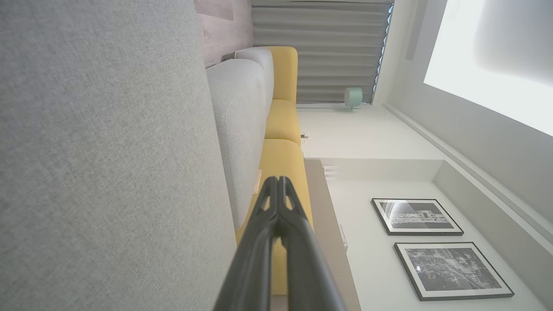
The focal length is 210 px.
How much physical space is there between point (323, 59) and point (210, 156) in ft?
12.010

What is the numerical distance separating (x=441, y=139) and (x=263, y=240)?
120.70 inches

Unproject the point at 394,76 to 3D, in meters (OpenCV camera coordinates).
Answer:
(1.977, -1.470, 3.475)

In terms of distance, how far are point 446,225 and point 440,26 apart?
231.9 centimetres

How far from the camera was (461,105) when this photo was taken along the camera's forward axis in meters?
2.152

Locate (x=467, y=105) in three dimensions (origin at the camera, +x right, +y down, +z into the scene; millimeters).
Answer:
(1969, -604, 2085)

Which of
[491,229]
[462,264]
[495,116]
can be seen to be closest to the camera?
[462,264]

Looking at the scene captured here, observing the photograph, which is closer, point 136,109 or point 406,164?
point 136,109

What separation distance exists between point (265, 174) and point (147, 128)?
112.9 cm

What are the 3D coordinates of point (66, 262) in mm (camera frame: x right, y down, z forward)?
(-128, 60, 122)

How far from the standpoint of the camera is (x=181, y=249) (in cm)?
25.4

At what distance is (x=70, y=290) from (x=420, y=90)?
357.8 centimetres

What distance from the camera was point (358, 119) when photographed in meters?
3.100

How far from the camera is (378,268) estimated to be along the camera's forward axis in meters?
1.364

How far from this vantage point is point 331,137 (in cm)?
256.3

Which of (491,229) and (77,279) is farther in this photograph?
(491,229)

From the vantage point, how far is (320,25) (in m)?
3.203

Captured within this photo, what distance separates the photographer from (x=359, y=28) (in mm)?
3202

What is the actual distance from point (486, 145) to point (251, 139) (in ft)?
7.431

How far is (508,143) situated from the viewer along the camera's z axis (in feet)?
5.433

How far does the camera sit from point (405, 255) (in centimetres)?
140.6

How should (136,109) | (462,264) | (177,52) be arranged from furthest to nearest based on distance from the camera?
(462,264) → (177,52) → (136,109)
